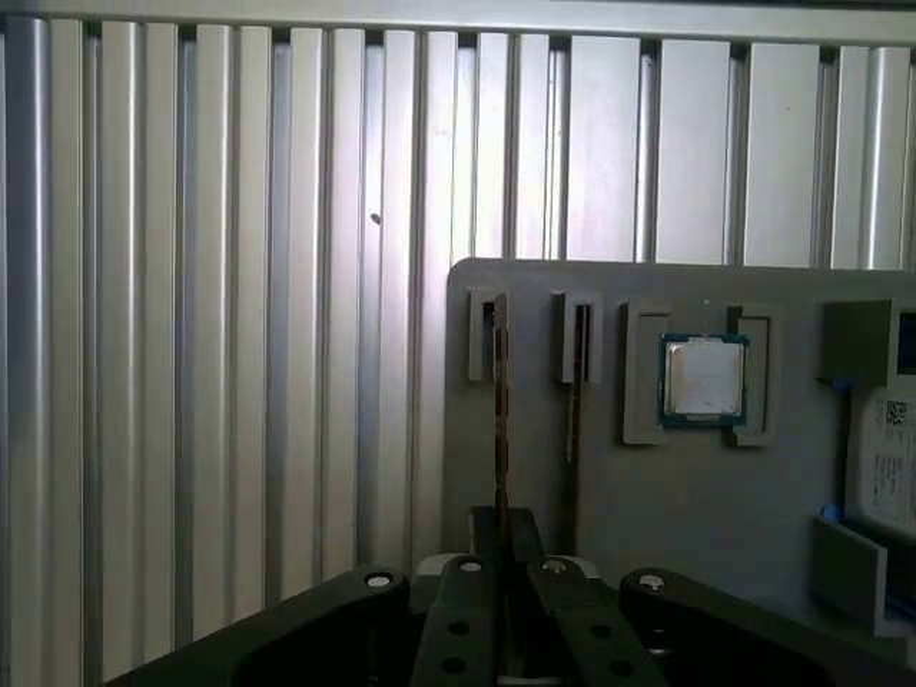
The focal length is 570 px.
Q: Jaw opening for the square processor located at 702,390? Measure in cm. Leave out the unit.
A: 3.4
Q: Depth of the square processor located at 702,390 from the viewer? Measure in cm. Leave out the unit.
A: 22.8
